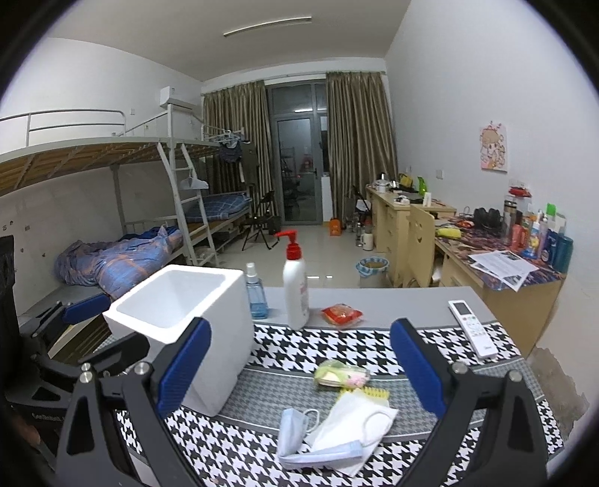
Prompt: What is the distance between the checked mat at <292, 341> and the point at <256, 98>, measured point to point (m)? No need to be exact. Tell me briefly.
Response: About 4.0 m apart.

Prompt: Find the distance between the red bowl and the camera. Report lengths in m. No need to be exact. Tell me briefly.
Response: This image doesn't seem to have a red bowl in it.

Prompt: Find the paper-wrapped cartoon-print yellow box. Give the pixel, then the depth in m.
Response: I can't see the paper-wrapped cartoon-print yellow box here.

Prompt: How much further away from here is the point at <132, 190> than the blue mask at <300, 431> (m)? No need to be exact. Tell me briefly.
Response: 2.0 m.

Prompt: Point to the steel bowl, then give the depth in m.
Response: I can't see the steel bowl here.

